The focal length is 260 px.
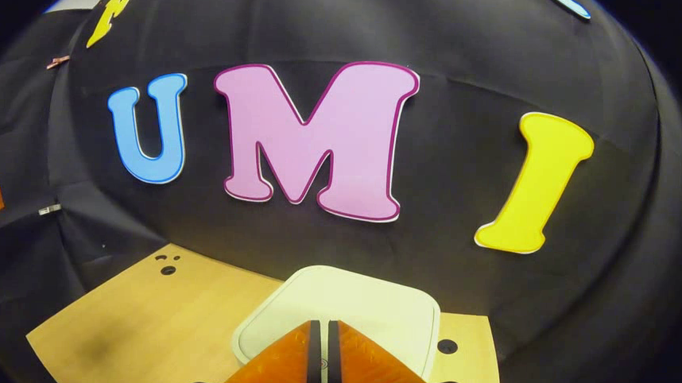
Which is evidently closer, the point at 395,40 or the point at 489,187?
the point at 395,40

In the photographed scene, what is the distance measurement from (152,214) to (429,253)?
784 millimetres

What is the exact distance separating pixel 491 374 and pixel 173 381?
674 mm

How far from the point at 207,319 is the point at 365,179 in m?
0.52

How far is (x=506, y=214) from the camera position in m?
0.37

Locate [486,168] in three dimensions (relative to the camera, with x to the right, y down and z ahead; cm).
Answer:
(23.2, -4.6, 35.9)

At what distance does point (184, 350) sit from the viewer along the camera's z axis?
365mm

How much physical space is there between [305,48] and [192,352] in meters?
0.69

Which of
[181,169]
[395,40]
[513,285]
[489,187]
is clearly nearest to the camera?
[395,40]

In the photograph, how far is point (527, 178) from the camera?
1.102 ft

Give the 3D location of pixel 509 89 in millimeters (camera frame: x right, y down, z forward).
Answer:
(255, -182, 295)

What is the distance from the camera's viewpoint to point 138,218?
68.8 centimetres

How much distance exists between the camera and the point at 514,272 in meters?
0.42

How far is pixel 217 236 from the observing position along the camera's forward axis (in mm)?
609

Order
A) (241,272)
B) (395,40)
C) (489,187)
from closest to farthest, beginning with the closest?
(395,40)
(489,187)
(241,272)

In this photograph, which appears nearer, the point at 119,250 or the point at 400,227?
the point at 400,227

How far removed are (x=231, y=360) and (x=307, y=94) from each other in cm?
58.4

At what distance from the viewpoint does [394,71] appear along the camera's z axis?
1.090 ft

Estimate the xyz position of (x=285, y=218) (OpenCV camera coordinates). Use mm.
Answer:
(-111, 62, 504)

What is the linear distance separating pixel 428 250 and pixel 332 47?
0.44 metres

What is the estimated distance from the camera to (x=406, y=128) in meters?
0.37

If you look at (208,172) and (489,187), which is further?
(208,172)

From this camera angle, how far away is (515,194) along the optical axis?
0.35m
